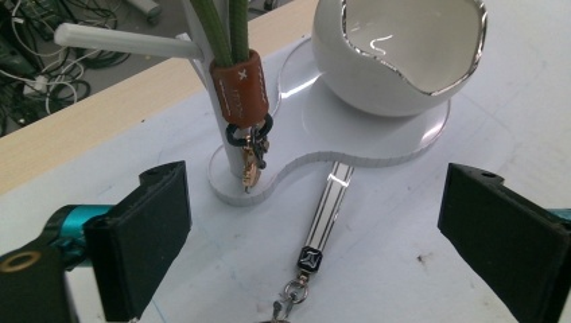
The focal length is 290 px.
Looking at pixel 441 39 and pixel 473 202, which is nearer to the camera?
pixel 473 202

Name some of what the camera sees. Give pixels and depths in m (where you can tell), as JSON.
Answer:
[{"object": "striped strap", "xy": [327, 205], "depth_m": 0.224}, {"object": "brown leather sleeve", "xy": [240, 86], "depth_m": 0.127}, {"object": "white branching post", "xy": [202, 46], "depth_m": 0.124}, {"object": "small gold-coloured charm", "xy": [249, 164]}]

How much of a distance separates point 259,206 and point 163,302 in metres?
0.10

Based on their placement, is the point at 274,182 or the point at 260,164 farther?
the point at 274,182

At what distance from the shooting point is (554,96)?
11.94 inches

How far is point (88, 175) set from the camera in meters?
0.25

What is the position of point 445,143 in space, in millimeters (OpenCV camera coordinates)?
(148, -17, 270)

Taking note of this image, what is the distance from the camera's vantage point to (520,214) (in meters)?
0.07

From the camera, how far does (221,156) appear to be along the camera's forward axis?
243mm

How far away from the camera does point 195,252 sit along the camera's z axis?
21.9 cm

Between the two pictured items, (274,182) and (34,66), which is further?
(34,66)

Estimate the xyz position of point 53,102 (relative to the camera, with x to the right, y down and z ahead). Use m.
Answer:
(-0.866, -0.218, 1.079)

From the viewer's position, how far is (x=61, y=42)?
3.57 inches

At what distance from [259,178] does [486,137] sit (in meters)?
0.22

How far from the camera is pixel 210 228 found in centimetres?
22.8

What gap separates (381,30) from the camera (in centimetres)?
27.1

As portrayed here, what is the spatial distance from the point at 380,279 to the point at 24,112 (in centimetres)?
133.7

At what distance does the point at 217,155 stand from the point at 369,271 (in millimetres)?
149
